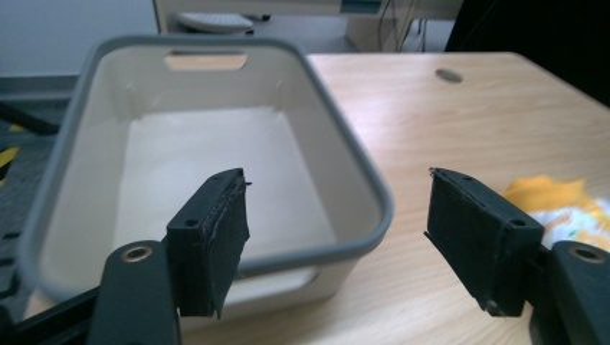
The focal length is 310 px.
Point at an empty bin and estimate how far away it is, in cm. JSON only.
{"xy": [360, 166], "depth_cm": 22.0}
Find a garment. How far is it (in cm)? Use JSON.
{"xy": [561, 204], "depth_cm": 24.9}
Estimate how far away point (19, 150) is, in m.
1.07
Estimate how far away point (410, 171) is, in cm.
35.1
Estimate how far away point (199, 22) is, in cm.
165.8
